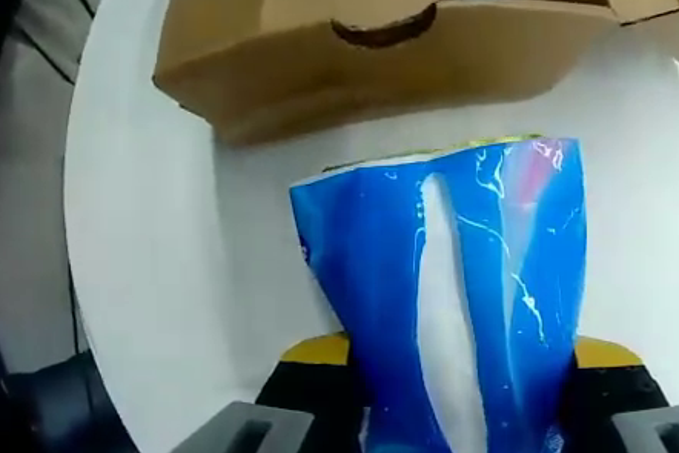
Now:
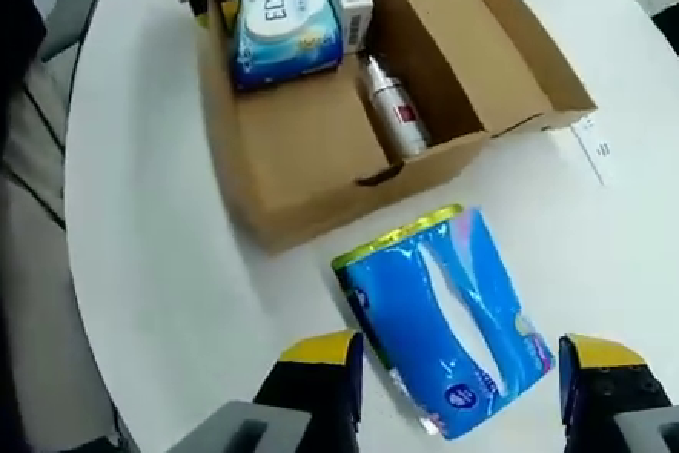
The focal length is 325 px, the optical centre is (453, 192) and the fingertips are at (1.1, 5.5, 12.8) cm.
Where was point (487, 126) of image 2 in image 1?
[614, 5]
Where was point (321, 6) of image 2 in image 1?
out of view
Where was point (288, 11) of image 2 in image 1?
out of view
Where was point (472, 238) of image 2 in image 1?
[548, 188]
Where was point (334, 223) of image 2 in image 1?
[328, 112]
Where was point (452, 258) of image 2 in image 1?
[490, 217]
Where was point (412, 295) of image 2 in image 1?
[387, 258]
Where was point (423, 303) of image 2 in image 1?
[397, 275]
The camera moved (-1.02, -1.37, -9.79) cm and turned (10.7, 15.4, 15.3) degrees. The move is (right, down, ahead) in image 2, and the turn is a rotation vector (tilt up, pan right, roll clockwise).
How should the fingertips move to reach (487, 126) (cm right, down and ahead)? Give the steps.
Same point in image 1: (614, 5)
Lens distortion: too large to triangulate
Depth ≈ 21.1 cm
Right of the camera = (x − centre x) × depth ÷ focal length = (487 − 453) × 21.1 ÷ 325 = 2.2 cm
Down from the camera = (y − centre y) × depth ÷ focal length = (126 − 192) × 21.1 ÷ 325 = -4.3 cm
Offset = (right, down, depth) − fingertips = (2.2, -4.3, 21.1) − (1.1, 5.5, 12.8) = (1.1, -9.8, 8.3) cm
Is that point where the fingertips would close? no
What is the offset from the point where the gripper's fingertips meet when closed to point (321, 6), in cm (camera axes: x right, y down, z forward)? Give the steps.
Same point in image 1: out of view, so can't triangulate
Depth ≈ 22.8 cm
Right of the camera ≈ -11.3 cm
Down from the camera ≈ -15.9 cm
Offset = (right, down, depth) − fingertips = (-11.3, -15.9, 22.8) − (1.1, 5.5, 12.8) = (-12.4, -21.4, 10.0) cm
Is that point where the fingertips would close? no
